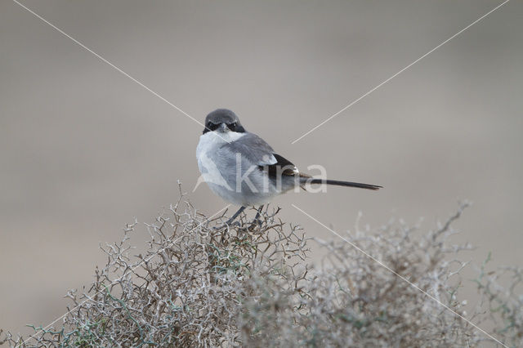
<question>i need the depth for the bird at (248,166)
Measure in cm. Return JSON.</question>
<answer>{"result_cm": 90.9}</answer>
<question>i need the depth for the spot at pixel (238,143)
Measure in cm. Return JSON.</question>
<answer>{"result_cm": 93.0}</answer>
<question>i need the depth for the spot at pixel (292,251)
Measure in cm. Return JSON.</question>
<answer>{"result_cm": 67.5}</answer>
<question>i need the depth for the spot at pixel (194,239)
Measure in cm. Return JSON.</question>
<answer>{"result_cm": 66.7}</answer>
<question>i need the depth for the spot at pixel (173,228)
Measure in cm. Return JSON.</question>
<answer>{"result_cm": 67.3}</answer>
